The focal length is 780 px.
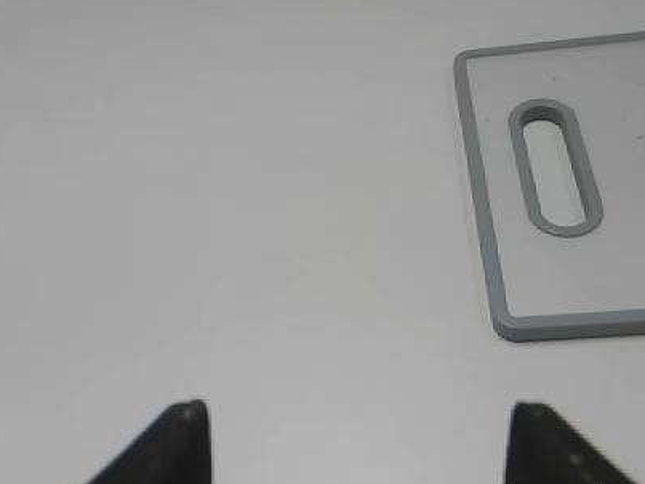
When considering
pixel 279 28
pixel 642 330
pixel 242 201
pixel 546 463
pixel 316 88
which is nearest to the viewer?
pixel 546 463

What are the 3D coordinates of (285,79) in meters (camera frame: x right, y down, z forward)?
(-0.026, -0.113, 0.549)

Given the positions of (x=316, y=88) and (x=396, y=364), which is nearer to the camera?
(x=396, y=364)

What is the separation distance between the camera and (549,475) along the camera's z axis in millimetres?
95

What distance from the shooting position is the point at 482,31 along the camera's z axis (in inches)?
21.79

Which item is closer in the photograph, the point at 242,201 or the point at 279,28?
the point at 242,201

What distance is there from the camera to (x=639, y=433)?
35.1cm

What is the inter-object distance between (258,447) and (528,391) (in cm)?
13.2

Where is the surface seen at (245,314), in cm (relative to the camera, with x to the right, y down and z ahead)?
(-4.1, 3.9, 42.5)

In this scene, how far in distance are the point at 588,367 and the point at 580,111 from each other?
0.179 metres

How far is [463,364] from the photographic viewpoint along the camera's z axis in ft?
1.266

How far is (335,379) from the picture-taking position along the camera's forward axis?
391mm

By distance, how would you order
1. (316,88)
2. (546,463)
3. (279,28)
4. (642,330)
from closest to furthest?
(546,463), (642,330), (316,88), (279,28)

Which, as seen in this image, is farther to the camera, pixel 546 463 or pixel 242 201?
pixel 242 201

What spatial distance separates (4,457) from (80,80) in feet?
0.966

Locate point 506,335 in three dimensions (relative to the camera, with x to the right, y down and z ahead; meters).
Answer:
(0.093, 0.047, 0.393)

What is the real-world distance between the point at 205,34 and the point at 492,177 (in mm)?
262

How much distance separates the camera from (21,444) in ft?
1.287

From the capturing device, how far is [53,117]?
21.95 inches

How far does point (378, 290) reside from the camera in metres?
0.422

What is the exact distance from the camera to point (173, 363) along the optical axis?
1.347 feet

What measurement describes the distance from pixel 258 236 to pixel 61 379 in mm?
132

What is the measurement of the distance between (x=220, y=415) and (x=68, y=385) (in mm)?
86
